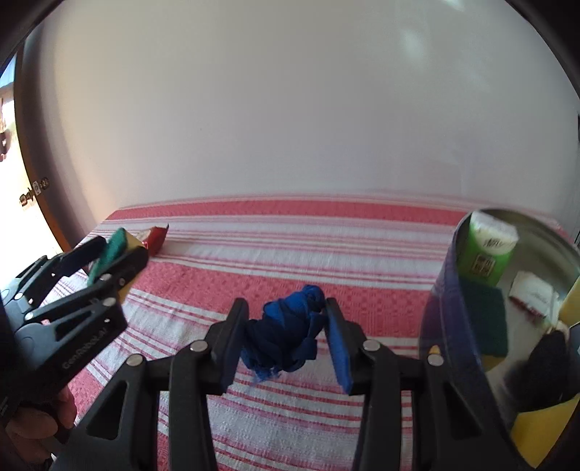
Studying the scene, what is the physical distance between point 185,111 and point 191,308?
34.9cm

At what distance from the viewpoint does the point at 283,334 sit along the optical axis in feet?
0.35

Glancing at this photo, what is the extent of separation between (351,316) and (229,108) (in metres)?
0.36

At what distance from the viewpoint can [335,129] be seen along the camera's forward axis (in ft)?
1.02

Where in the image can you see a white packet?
(533, 295)

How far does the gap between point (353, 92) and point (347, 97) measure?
0.045 ft

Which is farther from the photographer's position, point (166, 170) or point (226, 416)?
point (166, 170)

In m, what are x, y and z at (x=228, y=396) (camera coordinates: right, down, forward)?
(-0.043, 0.115, 0.143)

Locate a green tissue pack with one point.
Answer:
(486, 250)

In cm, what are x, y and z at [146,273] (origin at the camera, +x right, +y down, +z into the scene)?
(-19.5, 3.5, 27.7)

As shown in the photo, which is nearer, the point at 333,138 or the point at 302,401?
the point at 302,401

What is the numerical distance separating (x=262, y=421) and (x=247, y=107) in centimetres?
40.6

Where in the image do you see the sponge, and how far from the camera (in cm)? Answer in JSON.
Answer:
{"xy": [112, 250], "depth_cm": 13.9}

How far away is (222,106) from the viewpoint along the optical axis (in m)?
0.32

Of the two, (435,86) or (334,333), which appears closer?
(334,333)

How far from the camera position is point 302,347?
104mm

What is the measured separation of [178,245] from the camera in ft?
1.06

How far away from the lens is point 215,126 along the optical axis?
0.34m

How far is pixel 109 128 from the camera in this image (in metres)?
0.37

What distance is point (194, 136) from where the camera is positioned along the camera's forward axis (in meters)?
0.36
